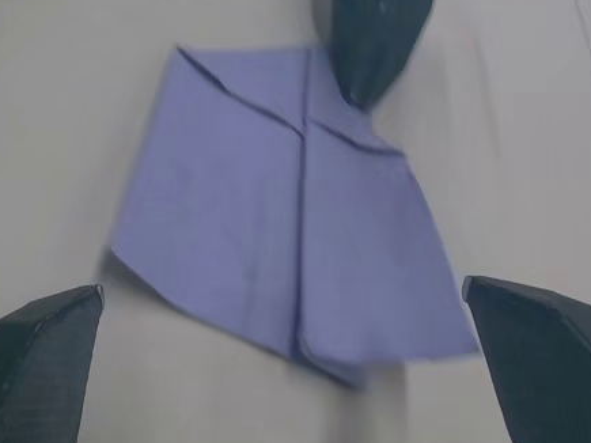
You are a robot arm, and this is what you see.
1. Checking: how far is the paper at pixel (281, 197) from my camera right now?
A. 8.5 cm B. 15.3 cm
B
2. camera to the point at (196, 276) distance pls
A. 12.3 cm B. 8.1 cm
A
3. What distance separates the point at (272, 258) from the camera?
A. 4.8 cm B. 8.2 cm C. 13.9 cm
C
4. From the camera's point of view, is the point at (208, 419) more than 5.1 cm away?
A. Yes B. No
A
